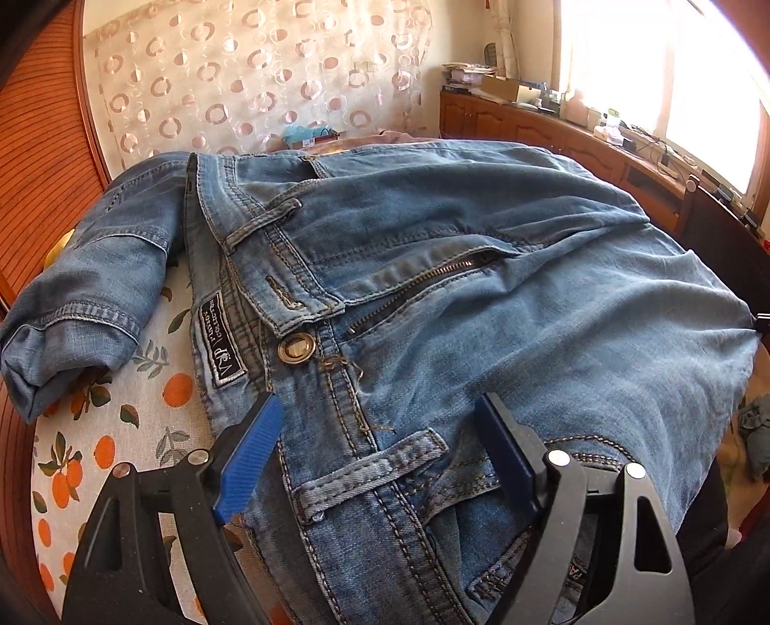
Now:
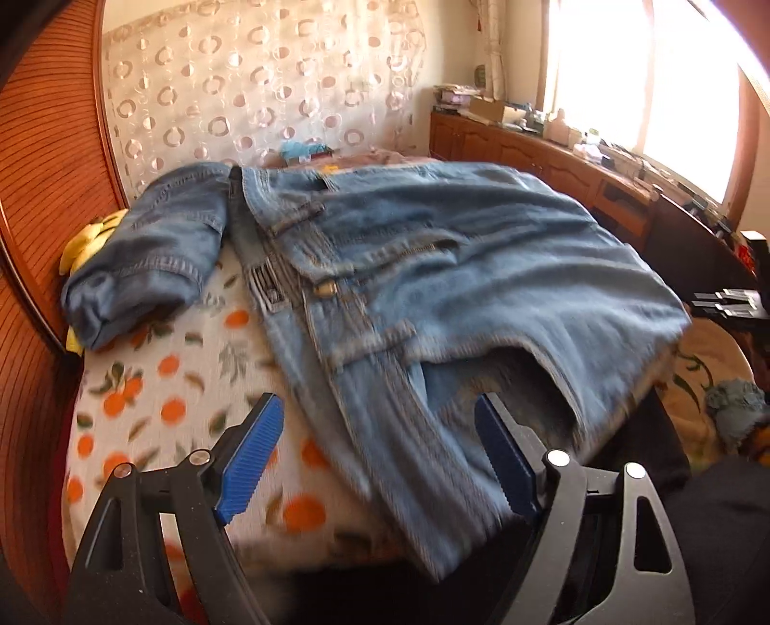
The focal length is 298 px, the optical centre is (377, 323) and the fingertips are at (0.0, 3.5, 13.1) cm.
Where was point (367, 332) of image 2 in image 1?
[363, 443]
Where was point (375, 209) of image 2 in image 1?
[378, 205]
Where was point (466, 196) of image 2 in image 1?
[504, 184]
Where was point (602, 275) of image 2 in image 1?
[677, 301]
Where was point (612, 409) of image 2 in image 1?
[686, 507]
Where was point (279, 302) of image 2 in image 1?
[230, 368]
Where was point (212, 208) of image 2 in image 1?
[157, 217]
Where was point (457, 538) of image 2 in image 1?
out of view
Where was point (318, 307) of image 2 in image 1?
[286, 381]
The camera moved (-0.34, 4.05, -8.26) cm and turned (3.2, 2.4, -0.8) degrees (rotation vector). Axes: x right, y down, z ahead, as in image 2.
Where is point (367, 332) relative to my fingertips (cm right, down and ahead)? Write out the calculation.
In image 1: (363, 443)
Lens distortion: small
With the camera's turn undone = (363, 443) rotated by (-3.2, -2.4, 0.8) degrees = (348, 463)
Shift in y = 463 − 332 = 131 px
Pixels from centre = 463 − 323 = 140 px
Depth = (focal length × move down − pixels from centre × move ahead) ÷ shift = (298 × 4.05 − 140 × (-8.26)) ÷ 131 = (1206.9 − (-1156.4)) ÷ 131 = 2363.3 ÷ 131 = 18.0 cm
Right of the camera = (x − centre x) × depth ÷ focal length = (367 − 377) × 18.0 ÷ 298 = -0.6 cm
Down from the camera = (y − centre y) × depth ÷ focal length = (332 − 323) × 18.0 ÷ 298 = 0.5 cm
From the fingertips = (right, down, depth) − fingertips = (-0.6, 0.5, 18.0) − (0.0, 3.5, 13.1) = (-0.6, -3.0, 4.9) cm
Is that point where the fingertips would close? no
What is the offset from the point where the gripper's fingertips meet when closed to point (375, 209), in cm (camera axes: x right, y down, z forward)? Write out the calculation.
In image 1: (378, 205)
Lens distortion: too large to triangulate
Depth by eye ≈ 25.0 cm
Right of the camera ≈ -0.2 cm
Down from the camera ≈ -10.0 cm
From the fingertips = (right, down, depth) − fingertips = (-0.2, -10.0, 25.0) − (0.0, 3.5, 13.1) = (-0.2, -13.5, 11.9) cm
Is that point where the fingertips would close? no
